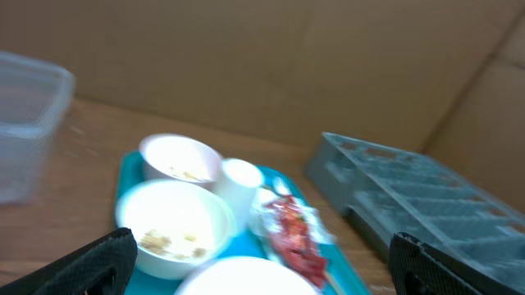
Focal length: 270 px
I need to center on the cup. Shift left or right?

left

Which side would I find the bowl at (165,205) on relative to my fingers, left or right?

left

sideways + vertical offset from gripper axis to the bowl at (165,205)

left: 4.6 inches and down: 5.0 inches

